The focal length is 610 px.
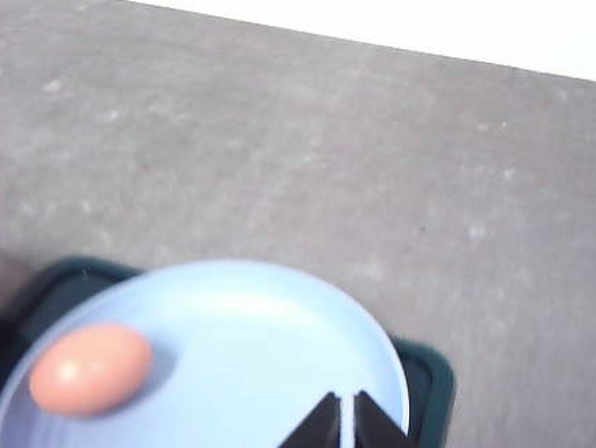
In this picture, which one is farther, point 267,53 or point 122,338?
point 267,53

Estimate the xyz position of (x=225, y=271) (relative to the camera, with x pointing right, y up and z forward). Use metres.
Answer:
(-0.044, -0.029, 0.380)

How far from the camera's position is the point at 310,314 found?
1.196 ft

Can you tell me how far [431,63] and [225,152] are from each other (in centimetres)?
26.1

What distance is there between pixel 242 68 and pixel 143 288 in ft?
1.082

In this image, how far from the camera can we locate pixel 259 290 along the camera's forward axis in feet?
1.236

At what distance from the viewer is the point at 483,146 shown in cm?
53.5

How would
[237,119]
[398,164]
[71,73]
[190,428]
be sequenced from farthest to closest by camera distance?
1. [71,73]
2. [237,119]
3. [398,164]
4. [190,428]

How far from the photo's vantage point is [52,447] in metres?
0.309

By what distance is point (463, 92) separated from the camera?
0.607m

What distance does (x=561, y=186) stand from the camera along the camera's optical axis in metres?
0.492

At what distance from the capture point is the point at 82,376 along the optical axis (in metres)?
0.303

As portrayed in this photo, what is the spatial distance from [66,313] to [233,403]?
12.8 cm

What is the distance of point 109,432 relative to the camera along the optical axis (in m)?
0.318

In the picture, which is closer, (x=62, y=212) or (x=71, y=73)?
(x=62, y=212)

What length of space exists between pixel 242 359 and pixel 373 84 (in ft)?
1.177

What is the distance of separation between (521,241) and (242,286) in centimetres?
21.0

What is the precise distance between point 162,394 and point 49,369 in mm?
60

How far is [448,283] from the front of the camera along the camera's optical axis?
410mm

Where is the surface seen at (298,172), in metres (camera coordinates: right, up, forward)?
(0.000, 0.041, 0.505)

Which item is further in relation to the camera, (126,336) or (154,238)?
(154,238)

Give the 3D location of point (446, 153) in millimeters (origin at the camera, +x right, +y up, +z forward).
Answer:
(128, 61, 527)

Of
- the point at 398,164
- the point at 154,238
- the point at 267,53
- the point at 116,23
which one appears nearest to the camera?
the point at 154,238
